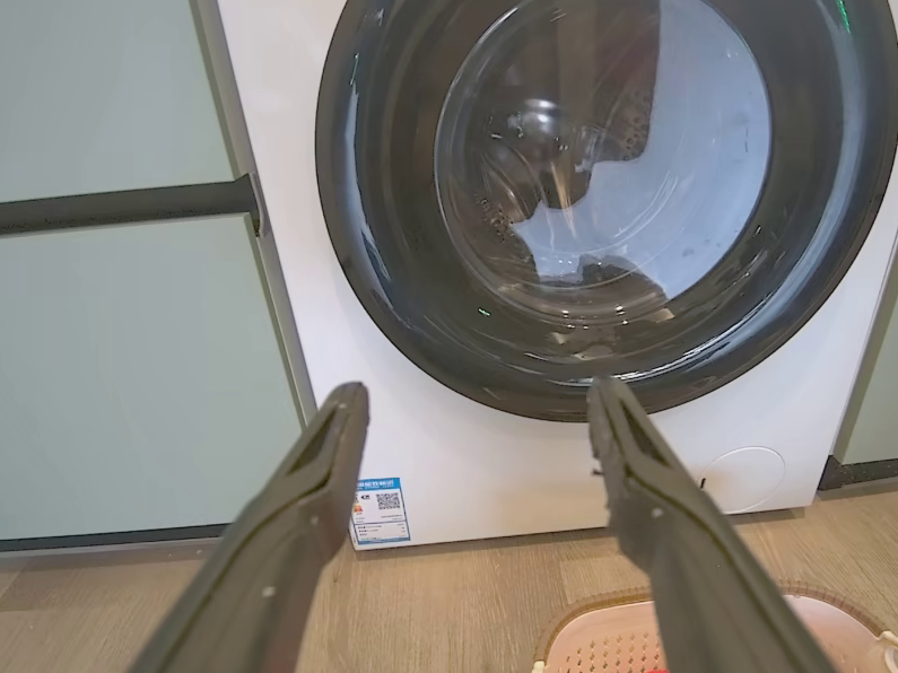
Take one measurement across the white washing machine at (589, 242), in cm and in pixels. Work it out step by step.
True span ≈ 59.6 cm
Opposite edges: (276, 242), (895, 242)
Span in pixels = 895 - 276 = 619 px
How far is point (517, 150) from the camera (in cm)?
48.9
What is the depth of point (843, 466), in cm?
70.7
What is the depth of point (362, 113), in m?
0.425
